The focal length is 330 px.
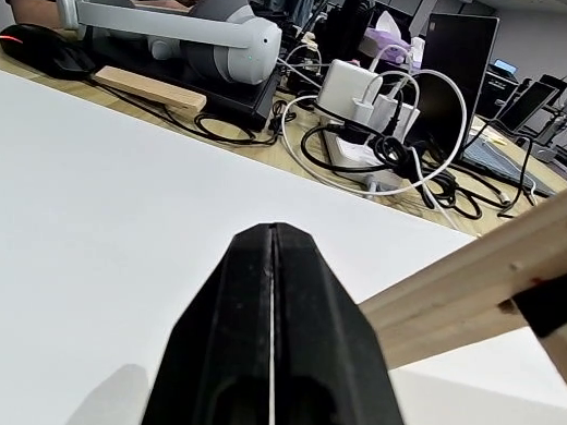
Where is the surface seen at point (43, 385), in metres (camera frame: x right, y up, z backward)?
(-0.089, -0.064, -0.118)

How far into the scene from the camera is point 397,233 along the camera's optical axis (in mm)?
317

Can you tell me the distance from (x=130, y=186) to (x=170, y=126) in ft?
0.491

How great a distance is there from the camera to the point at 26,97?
0.958 ft

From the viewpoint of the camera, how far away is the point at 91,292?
0.159m

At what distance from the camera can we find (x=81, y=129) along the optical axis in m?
0.279

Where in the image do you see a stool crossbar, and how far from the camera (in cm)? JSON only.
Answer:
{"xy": [472, 280], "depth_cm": 11.3}

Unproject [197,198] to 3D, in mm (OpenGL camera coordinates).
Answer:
(-67, 11, -254)

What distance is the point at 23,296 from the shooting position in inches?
5.73

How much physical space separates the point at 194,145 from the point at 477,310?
0.920ft

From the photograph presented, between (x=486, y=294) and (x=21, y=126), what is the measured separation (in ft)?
1.043

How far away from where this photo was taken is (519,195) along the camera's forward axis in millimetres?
598

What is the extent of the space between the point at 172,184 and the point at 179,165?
1.33 inches

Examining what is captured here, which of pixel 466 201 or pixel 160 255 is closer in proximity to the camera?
pixel 160 255

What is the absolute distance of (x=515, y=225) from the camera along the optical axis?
0.108m

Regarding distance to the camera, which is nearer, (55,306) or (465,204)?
(55,306)

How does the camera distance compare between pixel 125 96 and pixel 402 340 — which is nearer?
pixel 402 340

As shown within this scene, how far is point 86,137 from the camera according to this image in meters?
0.270
